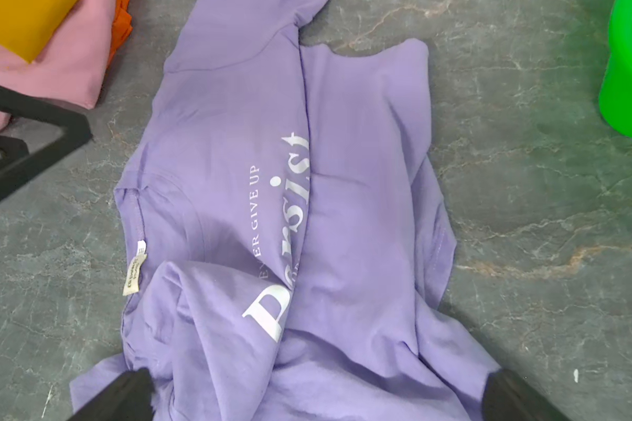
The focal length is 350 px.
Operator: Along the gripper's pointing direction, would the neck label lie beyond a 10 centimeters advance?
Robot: Yes.
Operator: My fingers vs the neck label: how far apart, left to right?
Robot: Left by 18.4 centimeters.
